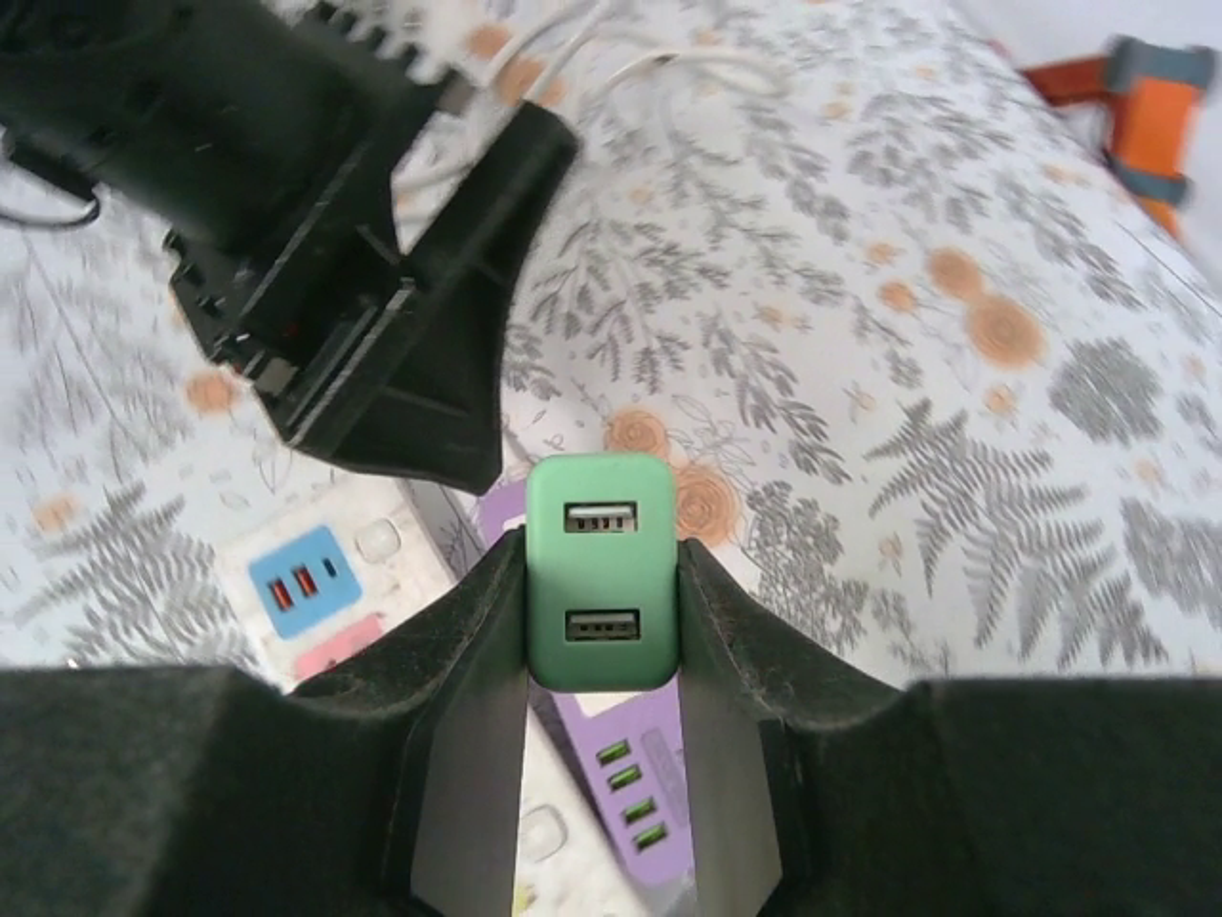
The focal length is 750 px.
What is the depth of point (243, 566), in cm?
29.1
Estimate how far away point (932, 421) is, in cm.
37.0
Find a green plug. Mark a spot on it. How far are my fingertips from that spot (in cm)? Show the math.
Where the fingertips would meet: at (606, 552), depth ≈ 14.9 cm
Green plug: at (598, 621), depth ≈ 12.4 cm
Forward = object depth − fingertip depth = 12.4 − 14.9 = -2.5 cm
Right of the fingertips ≈ -0.1 cm
Down from the fingertips ≈ 0.8 cm
Total distance = √(forward² + right² + down²) = √((-2.5)² + (-0.1)² + 0.8²) = 2.6 cm
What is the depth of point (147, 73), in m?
0.14
